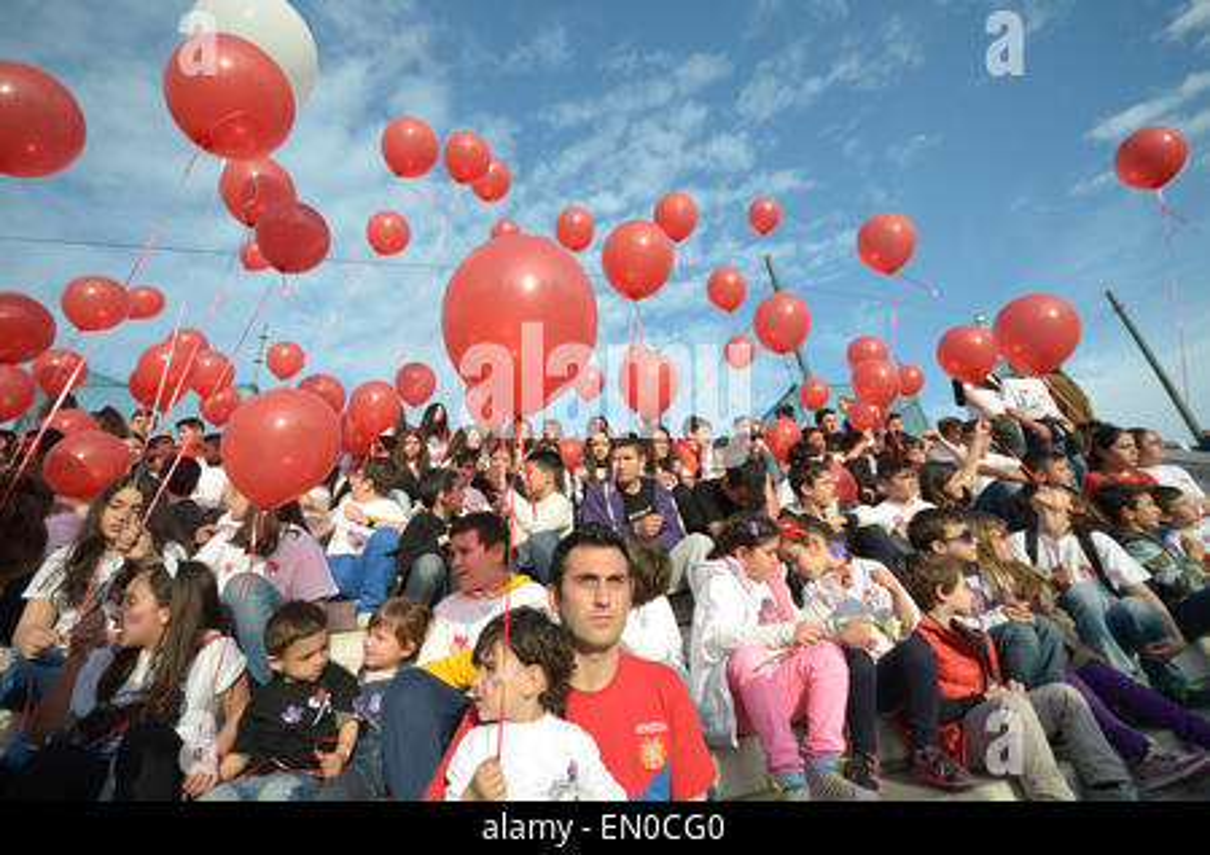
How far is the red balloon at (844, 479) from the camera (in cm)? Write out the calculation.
Endpoints: (837, 462), (849, 502)
Actual span ~ 35.4 cm
Apparent span = sqrt((849 - 837)**2 + (502 - 462)**2) = 42 px
Focal length ~ 570 px
Depth = focal length * actual span / apparent span = 570 * 35.4 / 42 = 480.4 cm
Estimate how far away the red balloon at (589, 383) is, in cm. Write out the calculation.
Endpoints: (589, 365), (589, 401)
Actual span ~ 34.7 cm
Apparent span = 401 - 365 = 36 px
Depth = focal length * actual span / apparent span = 570 * 34.7 / 36 = 549.4 cm
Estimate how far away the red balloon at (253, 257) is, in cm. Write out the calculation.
Endpoints: (244, 240), (262, 272)
Actual span ~ 32.1 cm
Apparent span = sqrt((262 - 244)**2 + (272 - 240)**2) = 37 px
Depth = focal length * actual span / apparent span = 570 * 32.1 / 37 = 494.5 cm
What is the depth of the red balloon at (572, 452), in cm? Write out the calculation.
Endpoints: (571, 437), (571, 471)
Actual span ~ 33.6 cm
Apparent span = 471 - 437 = 34 px
Depth = focal length * actual span / apparent span = 570 * 33.6 / 34 = 563.3 cm
